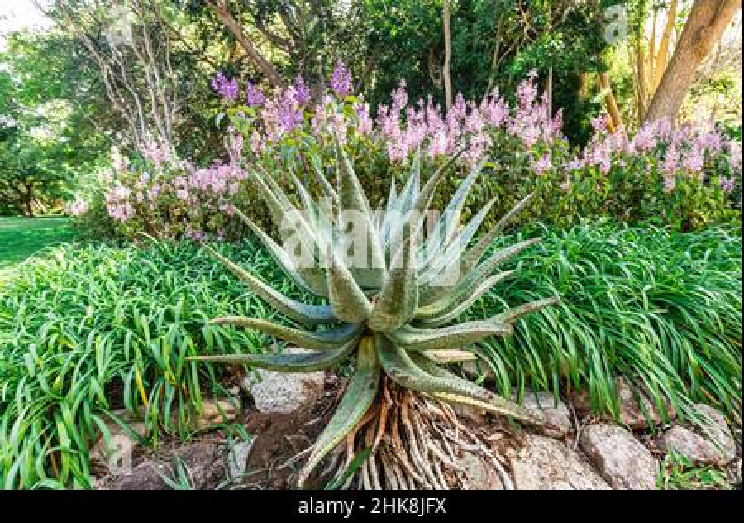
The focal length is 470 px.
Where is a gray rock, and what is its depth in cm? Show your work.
Position in the image: (553, 467)
Edge pixels: (511, 459), (609, 485)
Size in the image = sqrt((609 - 511)^2 + (485 - 459)^2) = 101 px
True size: about 26.4 cm
Distance = focal length * true size / size in the image = 470 * 26.4 / 101 = 122.9 cm
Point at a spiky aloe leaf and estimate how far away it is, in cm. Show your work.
Position in the image: (288, 359)
Edge pixels: (190, 359), (354, 350)
Size in the image = sqrt((354 - 190)^2 + (359 - 350)^2) = 164 px
True size: about 37.0 cm
Distance = focal length * true size / size in the image = 470 * 37.0 / 164 = 106.0 cm
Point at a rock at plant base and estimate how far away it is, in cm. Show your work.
Position in the image: (189, 457)
Edge pixels: (108, 487), (219, 459)
Size in the image = sqrt((219 - 108)^2 + (487 - 459)^2) = 114 px
True size: about 32.4 cm
Distance = focal length * true size / size in the image = 470 * 32.4 / 114 = 133.6 cm
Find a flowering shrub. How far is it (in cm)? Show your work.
Position in the image: (409, 128)
Edge pixels: (116, 163), (741, 163)
Size in the image = 741 - 116 = 625 px
True size: about 349.6 cm
Distance = focal length * true size / size in the image = 470 * 349.6 / 625 = 262.9 cm
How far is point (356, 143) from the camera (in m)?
2.577
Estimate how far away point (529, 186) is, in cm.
256.6
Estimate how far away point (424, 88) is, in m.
3.563
